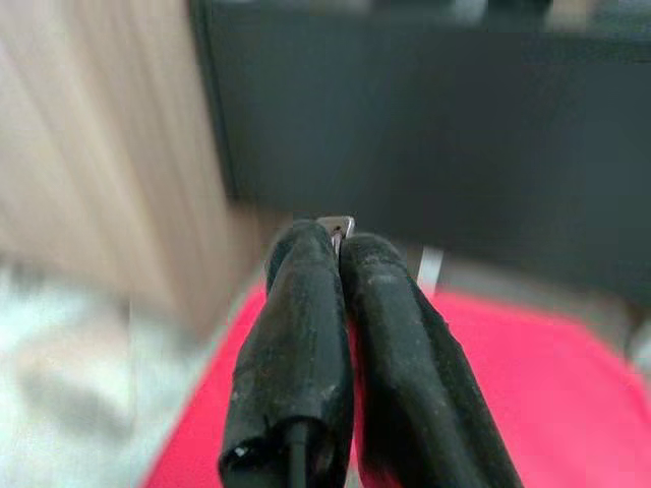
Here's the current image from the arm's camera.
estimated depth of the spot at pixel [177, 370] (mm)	746
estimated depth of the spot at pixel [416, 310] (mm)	63
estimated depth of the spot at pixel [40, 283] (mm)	899
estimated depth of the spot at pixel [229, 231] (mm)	787
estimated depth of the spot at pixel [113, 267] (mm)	756
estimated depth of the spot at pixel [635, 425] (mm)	217
